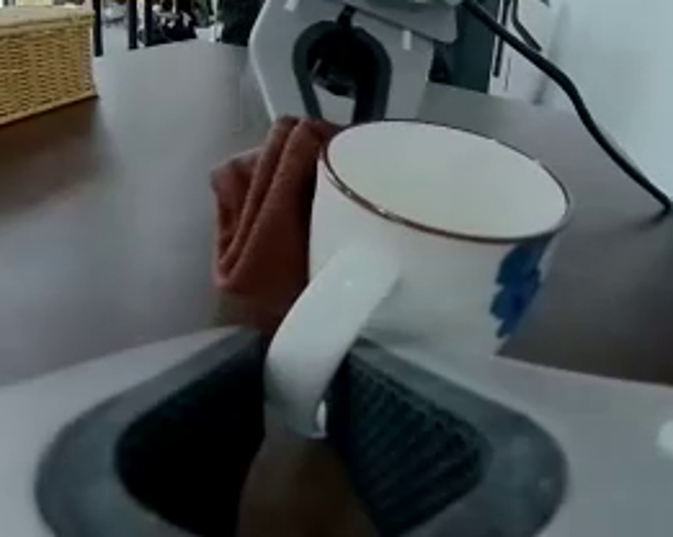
Operator: Let me know how far beyond the cloth at <264, 207> the spot at <60, 280> sits along the viewing direction. Give it in metres. Leave out the unit.
Robot: 0.044
Operator: For this photo, is the spot at <269, 163> or the spot at <354, 223> closer to the camera?
Robot: spot at <354, 223>
Operator: In the actual world, the cloth at <264, 207> is how far from the mug at <429, 241>? Give it in metres. Leave out the unit.
Robot: 0.056
Operator: What distance separates the mug at <429, 241> from the camera? Give it in metres. Leave out the unit.
Robot: 0.108
Operator: Tell me how far into the scene the spot at <452, 285> sits, measured from the camera. Give it in metres. Leave out the unit.
Robot: 0.114
Operator: Checking: how far is the spot at <354, 223> from the spot at <602, 290>? Give it in metres. Leave out the unit.
Robot: 0.210
